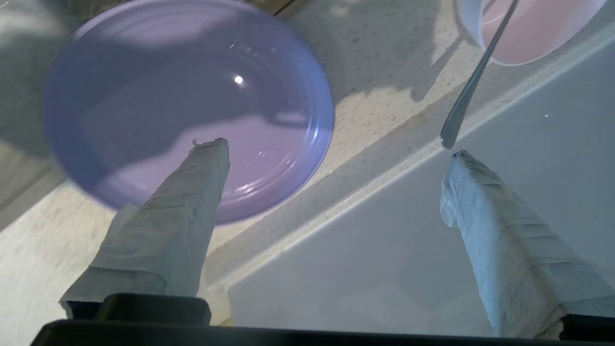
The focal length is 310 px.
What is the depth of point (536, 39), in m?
0.26
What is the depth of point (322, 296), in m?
0.31
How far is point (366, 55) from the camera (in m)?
0.26
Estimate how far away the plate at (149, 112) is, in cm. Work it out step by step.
Real size: about 20.6 cm
Endpoints: (43, 112), (333, 112)
Size in the image = 333 - 43 = 290 px
Depth = focal length * real size / size in the image = 310 * 20.6 / 290 = 22.0 cm
